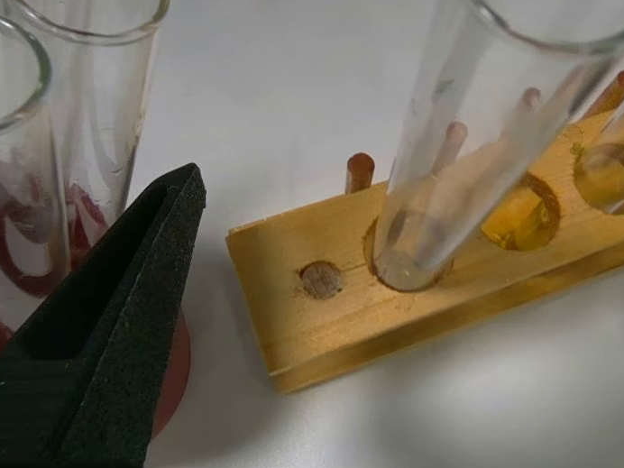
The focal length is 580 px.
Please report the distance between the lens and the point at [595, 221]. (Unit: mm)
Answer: Approx. 141 mm.
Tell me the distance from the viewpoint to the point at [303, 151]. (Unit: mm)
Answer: Approx. 247 mm.
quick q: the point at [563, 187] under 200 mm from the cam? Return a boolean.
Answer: True
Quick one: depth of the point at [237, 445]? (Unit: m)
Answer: Approx. 0.211 m.
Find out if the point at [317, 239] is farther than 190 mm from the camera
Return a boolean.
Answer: False
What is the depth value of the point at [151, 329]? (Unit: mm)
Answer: Approx. 99 mm.
